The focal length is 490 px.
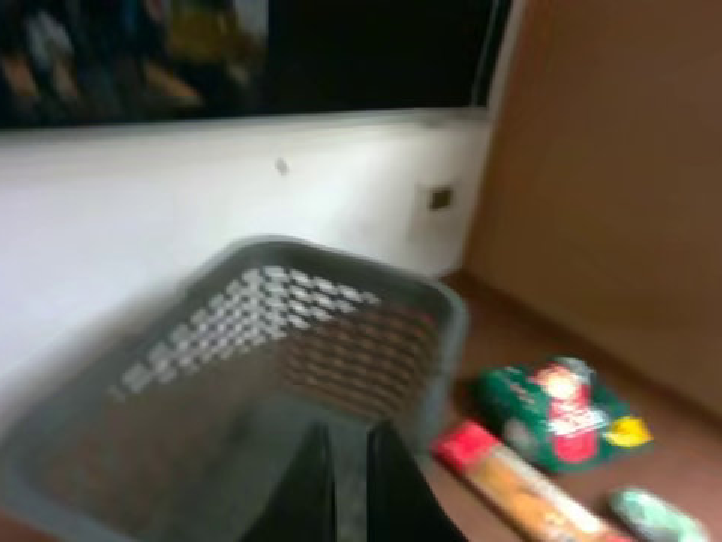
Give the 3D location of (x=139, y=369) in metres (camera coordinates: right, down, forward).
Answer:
(-0.222, 0.099, 0.489)

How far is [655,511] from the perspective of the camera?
64.2 centimetres

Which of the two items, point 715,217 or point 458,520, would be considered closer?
point 458,520

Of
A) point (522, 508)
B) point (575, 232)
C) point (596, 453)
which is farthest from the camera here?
point (575, 232)

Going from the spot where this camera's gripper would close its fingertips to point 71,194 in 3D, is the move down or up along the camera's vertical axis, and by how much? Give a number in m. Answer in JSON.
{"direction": "up", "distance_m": 0.125}

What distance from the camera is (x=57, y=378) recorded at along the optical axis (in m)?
0.680

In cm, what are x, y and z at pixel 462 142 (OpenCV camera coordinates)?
(21.7, -27.5, 104.1)

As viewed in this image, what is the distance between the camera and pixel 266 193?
30.36 inches

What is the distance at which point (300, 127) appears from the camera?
2.545ft

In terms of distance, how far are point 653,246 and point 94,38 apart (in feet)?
3.186

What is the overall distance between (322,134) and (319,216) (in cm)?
14.4

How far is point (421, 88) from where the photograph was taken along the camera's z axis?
972 millimetres

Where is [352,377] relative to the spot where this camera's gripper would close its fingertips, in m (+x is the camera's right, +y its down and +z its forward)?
(-0.012, 0.119, 0.610)

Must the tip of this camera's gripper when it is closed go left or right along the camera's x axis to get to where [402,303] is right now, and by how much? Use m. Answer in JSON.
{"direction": "right", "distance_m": 0.054}

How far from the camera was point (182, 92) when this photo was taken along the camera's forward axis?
67.3cm

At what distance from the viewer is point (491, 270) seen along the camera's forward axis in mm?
1226

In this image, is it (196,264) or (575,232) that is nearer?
(196,264)

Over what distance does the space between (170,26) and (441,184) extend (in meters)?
0.615

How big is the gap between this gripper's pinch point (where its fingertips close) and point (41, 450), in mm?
368

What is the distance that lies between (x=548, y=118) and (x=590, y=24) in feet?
0.606

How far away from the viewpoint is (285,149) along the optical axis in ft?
2.481

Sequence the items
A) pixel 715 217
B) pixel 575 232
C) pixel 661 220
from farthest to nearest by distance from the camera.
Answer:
pixel 575 232 > pixel 661 220 > pixel 715 217

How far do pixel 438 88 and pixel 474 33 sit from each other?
135mm

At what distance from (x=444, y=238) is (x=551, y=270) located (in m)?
0.252

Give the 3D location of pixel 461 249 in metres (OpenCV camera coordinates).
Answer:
(0.253, -0.055, 1.234)

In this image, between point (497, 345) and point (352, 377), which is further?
point (497, 345)

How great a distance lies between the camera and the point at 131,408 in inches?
19.08
